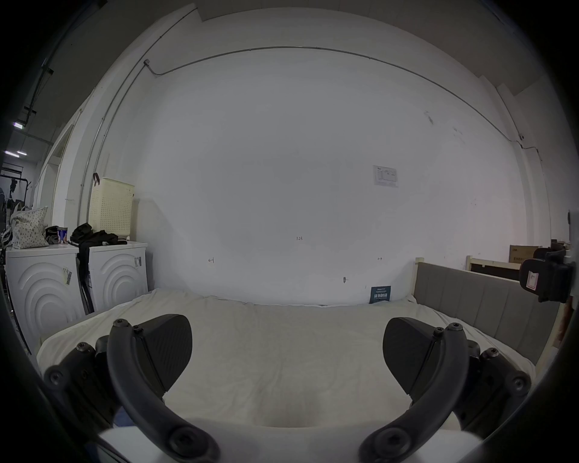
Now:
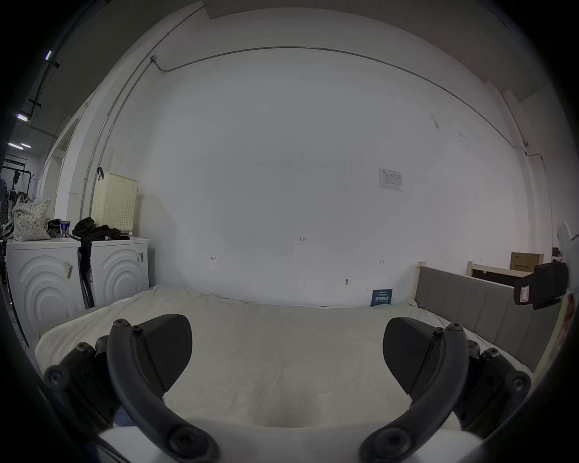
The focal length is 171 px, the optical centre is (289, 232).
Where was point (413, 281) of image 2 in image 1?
[412, 277]
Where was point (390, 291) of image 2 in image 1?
[388, 288]
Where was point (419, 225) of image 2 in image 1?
[416, 221]
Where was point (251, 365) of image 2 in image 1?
[250, 365]
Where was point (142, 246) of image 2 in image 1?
[139, 250]
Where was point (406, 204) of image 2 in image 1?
[401, 201]
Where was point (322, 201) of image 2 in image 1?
[317, 200]
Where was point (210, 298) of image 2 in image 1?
[209, 300]
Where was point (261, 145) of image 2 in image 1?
[256, 146]
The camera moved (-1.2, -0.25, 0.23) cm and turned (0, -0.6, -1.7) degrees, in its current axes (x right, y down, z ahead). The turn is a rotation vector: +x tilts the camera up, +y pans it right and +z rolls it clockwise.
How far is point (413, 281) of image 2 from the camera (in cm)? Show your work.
In image 1: (412, 277)
Lens distortion: too large to triangulate
Depth by eye ≈ 109.9 cm
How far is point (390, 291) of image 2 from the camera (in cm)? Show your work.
In image 1: (388, 288)
Lens distortion: too large to triangulate
Depth by eye ≈ 113.6 cm
